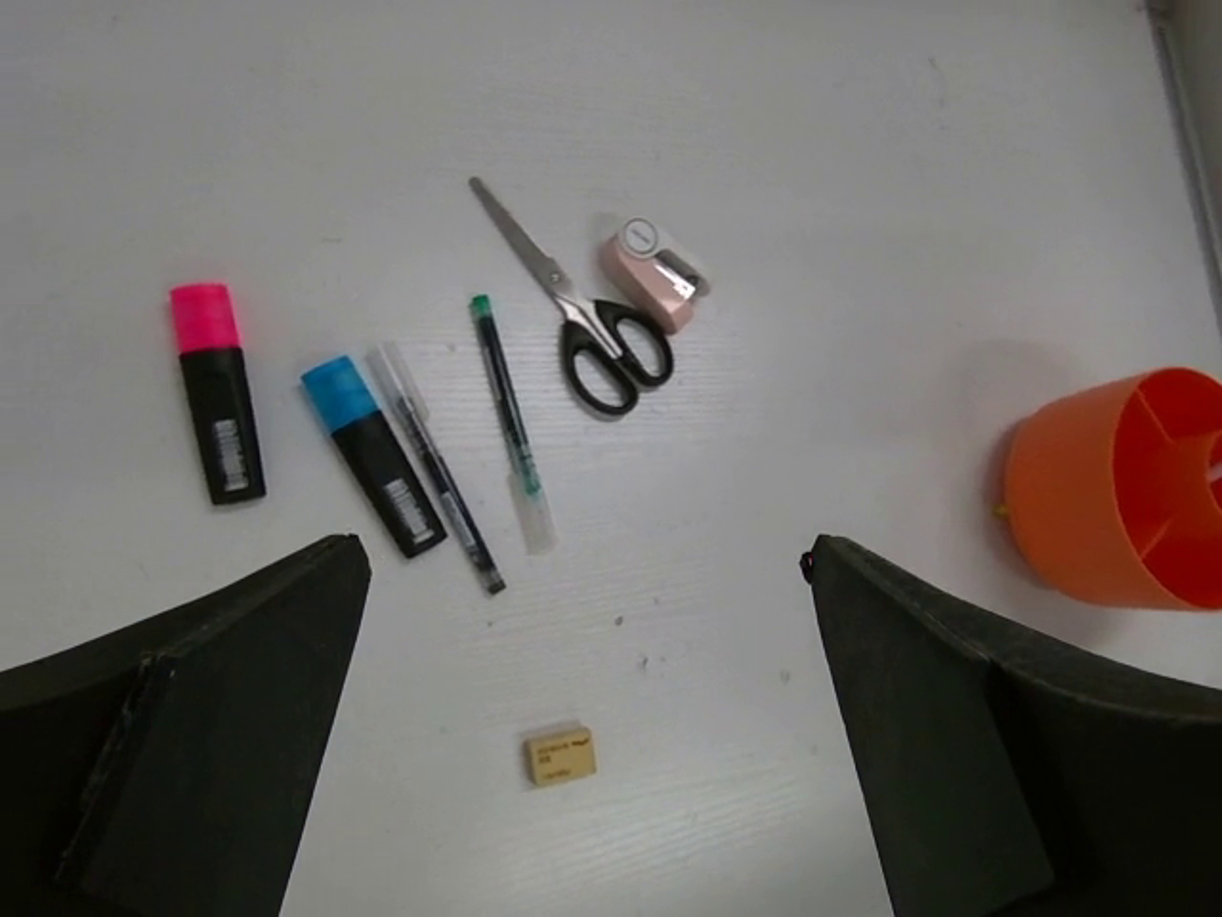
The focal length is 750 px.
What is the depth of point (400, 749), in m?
0.36
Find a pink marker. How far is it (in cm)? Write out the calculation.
Pixel: (205, 329)
Endpoints: (198, 285), (237, 501)
Span in the image = √((237 - 198)² + (501 - 285)²) = 219 px
True span ≈ 10.4 cm
Depth = focal length · true span / span in the image = 750 · 10.4 / 219 = 35.6 cm
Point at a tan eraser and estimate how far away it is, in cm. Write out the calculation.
Pixel: (562, 755)
Endpoints: (530, 763), (592, 750)
Span in the image = √((592 - 530)² + (763 - 750)²) = 63 px
True span ≈ 3.2 cm
Depth = focal length · true span / span in the image = 750 · 3.2 / 63 = 38.1 cm
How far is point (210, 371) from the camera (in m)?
0.35
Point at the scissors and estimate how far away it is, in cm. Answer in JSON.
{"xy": [592, 319], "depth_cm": 42.4}
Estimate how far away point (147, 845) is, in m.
0.08
